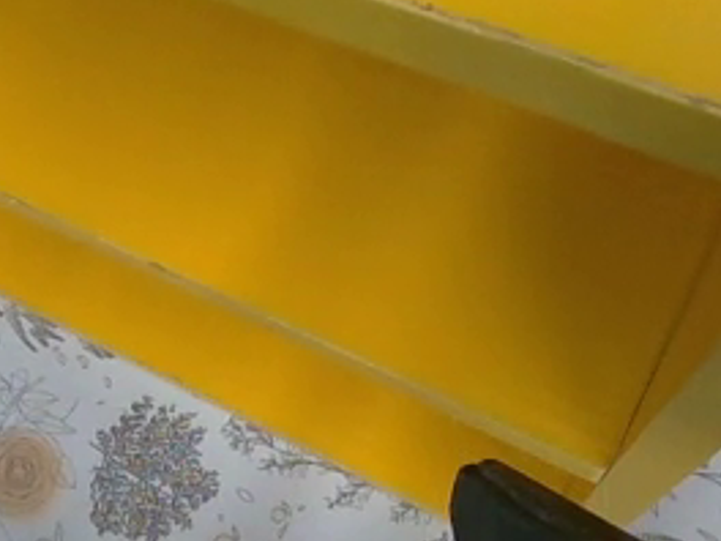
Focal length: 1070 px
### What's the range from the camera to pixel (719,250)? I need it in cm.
24.8

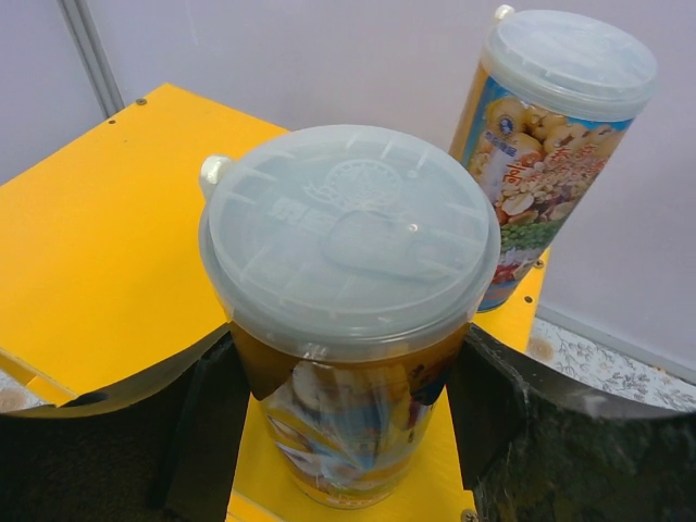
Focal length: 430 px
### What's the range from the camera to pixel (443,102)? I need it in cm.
53.7

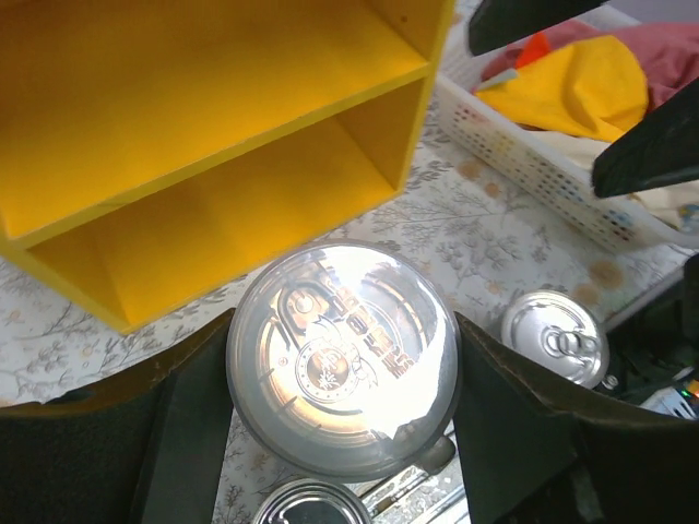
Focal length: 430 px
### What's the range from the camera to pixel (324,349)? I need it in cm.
11.2

